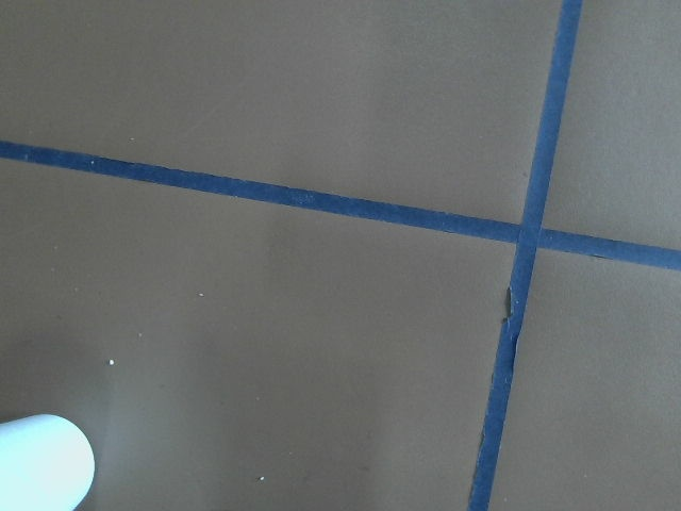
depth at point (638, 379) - 10 in
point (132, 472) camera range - 11 in
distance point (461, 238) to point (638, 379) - 5 in
